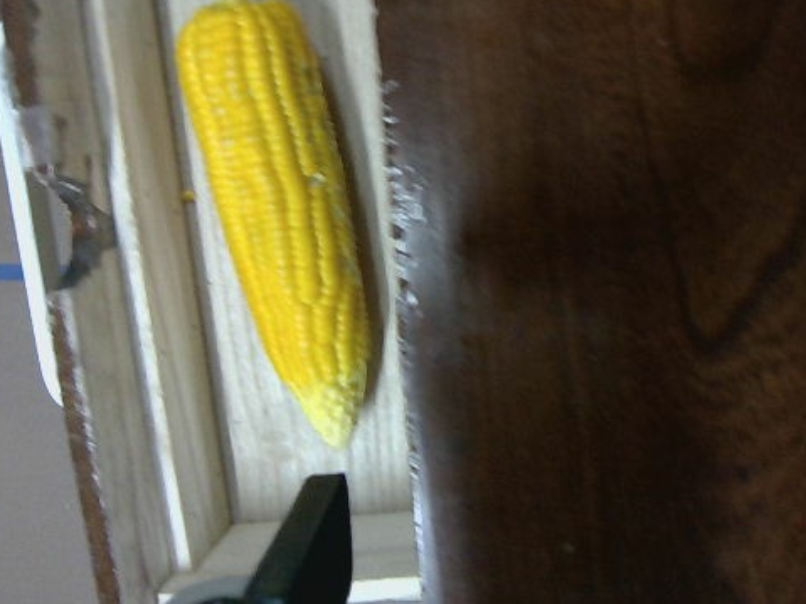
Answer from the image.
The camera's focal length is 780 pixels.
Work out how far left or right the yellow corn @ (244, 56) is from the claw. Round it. 11 cm to the left
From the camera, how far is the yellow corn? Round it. about 28 cm
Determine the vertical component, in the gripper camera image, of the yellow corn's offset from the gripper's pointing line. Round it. 10 cm up
